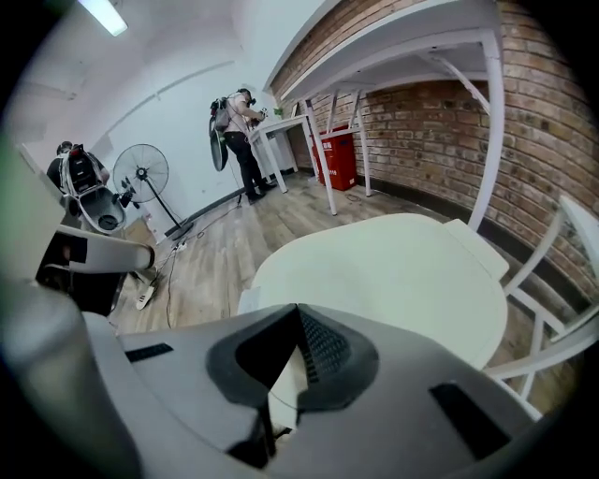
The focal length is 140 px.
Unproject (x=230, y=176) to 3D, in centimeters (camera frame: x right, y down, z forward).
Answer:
(-112.1, -92.9, 197.6)

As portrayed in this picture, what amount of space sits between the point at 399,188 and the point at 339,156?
20.33 inches

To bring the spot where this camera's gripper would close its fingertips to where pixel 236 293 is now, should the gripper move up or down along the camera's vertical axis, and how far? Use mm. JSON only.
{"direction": "down", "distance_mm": 247}

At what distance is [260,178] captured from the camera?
179.9 cm

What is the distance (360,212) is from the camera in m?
0.876

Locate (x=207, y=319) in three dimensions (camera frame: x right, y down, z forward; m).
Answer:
(-0.477, 0.424, 0.566)

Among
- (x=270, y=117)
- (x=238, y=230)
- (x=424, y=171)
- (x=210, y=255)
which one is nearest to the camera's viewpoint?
(x=424, y=171)

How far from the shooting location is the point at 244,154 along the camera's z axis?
145.0 centimetres

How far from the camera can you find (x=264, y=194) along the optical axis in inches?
69.22

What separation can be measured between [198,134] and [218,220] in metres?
1.379

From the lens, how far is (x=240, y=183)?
6.838 ft

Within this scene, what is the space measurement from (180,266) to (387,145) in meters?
1.909

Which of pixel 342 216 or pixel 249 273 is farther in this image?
pixel 342 216

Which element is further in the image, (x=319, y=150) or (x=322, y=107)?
(x=322, y=107)

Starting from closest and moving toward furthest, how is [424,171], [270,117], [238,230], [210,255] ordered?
[424,171] → [210,255] → [238,230] → [270,117]

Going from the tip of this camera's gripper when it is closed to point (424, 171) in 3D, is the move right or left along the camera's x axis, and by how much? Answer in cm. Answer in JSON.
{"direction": "right", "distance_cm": 73.1}

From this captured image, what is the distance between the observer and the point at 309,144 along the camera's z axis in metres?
1.469

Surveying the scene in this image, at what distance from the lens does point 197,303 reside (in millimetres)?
661

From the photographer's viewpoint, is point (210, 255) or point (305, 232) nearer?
point (305, 232)

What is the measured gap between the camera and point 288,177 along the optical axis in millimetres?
2111

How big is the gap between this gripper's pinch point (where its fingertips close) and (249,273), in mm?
719

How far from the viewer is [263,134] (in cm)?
120.0

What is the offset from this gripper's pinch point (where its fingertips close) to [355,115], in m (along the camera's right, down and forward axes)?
(0.311, -0.742, 0.527)

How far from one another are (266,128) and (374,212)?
128.3 centimetres

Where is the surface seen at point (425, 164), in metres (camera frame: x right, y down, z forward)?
(0.712, -0.412, 0.604)

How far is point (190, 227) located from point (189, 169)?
0.888m

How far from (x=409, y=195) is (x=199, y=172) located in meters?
2.571
